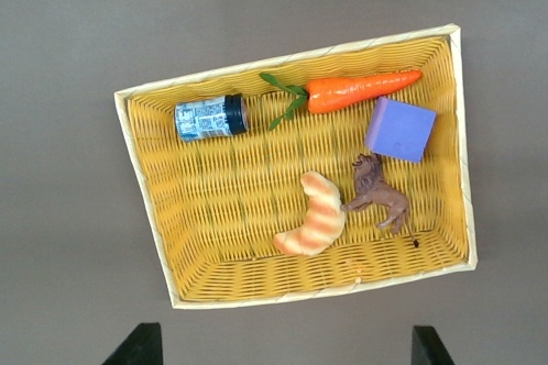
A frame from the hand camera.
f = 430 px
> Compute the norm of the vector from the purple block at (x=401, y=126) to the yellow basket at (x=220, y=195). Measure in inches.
10 inches
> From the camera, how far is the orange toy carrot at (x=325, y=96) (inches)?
Depth: 20 inches.
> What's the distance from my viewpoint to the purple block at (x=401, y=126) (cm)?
Around 48 centimetres.
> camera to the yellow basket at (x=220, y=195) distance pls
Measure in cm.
Somewhere near 57 centimetres.
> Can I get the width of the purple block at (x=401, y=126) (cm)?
7 centimetres wide.
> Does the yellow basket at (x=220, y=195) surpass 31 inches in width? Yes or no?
no
